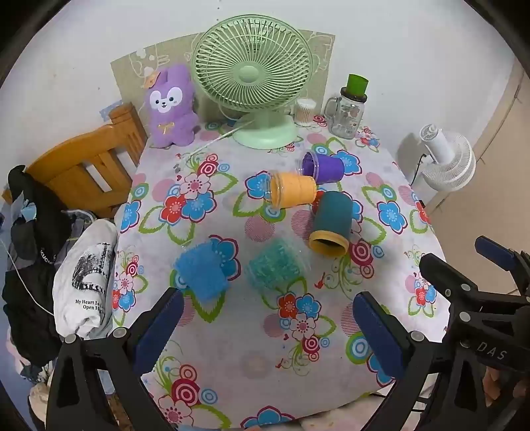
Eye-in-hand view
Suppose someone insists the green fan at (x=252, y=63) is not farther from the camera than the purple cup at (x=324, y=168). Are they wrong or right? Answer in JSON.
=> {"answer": "right"}
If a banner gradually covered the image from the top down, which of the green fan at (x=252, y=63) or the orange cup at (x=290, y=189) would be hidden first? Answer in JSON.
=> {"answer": "the green fan"}
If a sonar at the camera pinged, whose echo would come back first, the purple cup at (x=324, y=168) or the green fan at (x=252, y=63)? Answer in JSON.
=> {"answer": "the green fan"}
